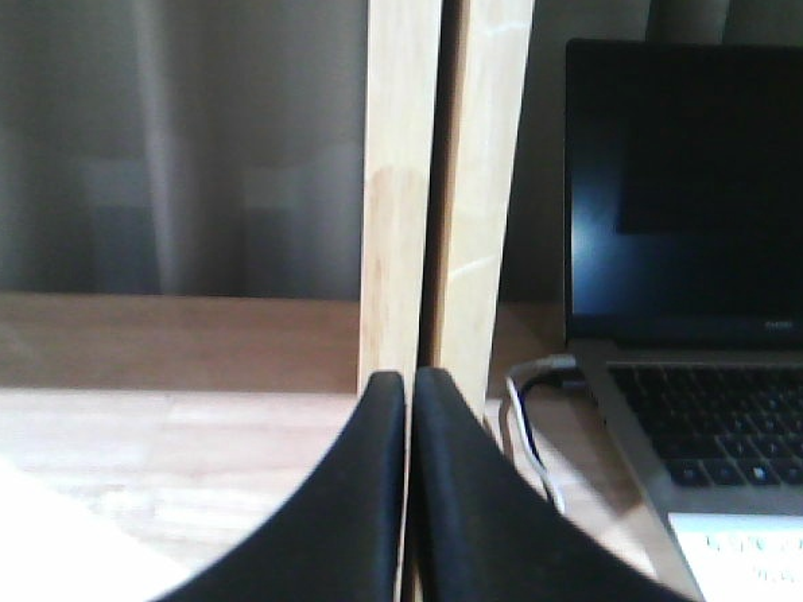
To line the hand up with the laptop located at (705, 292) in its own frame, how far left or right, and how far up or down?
Right: 0.214 meters, then down: 0.128 meters.
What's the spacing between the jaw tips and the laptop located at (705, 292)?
About 0.403 meters.
